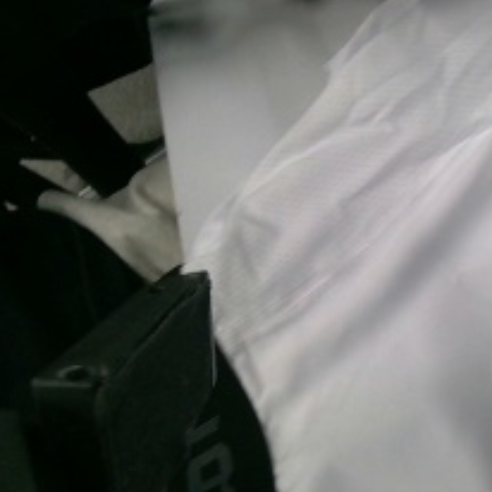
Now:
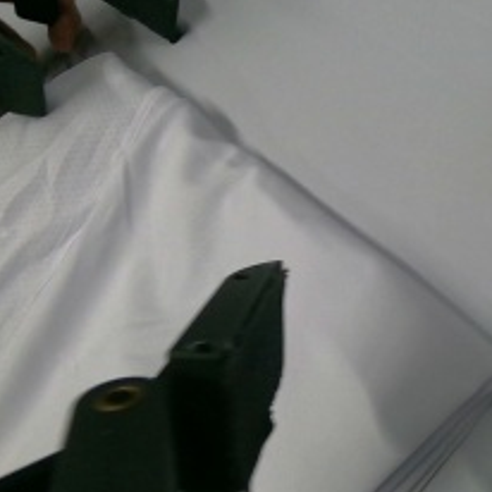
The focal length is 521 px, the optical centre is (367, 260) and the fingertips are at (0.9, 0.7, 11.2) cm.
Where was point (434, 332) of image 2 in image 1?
out of view
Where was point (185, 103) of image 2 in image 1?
out of view
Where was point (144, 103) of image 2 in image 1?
out of view
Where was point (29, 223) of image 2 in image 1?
[416, 123]
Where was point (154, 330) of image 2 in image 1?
out of view
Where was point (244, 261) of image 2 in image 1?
out of view
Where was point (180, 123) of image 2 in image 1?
out of view
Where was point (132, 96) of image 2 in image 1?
out of view
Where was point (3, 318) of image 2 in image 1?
[378, 214]
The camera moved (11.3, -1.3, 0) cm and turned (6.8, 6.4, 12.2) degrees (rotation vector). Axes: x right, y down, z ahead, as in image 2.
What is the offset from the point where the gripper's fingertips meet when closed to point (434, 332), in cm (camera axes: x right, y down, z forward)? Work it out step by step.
Same point in image 1: out of view, so can't triangulate
Estimated depth ~ 12.8 cm
Right of the camera = (x - centre x) * depth / focal length = (434 - 367) * 12.8 / 521 = 1.6 cm
Down from the camera = (y - centre y) * depth / focal length = (332 - 260) * 12.8 / 521 = 1.8 cm
From the fingertips = (right, down, depth) - fingertips = (1.6, 1.8, 12.8) - (0.9, 0.7, 11.2) = (0.7, 1.1, 1.6) cm
Would closing now pinch that exact spot? maybe
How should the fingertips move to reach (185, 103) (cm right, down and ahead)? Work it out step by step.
Same point in image 1: out of view, so can't triangulate
Estimated depth ~ 19.0 cm
Right of the camera = (x - centre x) * depth / focal length = (185 - 367) * 19.0 / 521 = -6.6 cm
Down from the camera = (y - centre y) * depth / focal length = (103 - 260) * 19.0 / 521 = -5.7 cm
From the fingertips = (right, down, depth) - fingertips = (-6.6, -5.7, 19.0) - (0.9, 0.7, 11.2) = (-7.5, -6.4, 7.8) cm
Would closing now pinch that exact spot? no
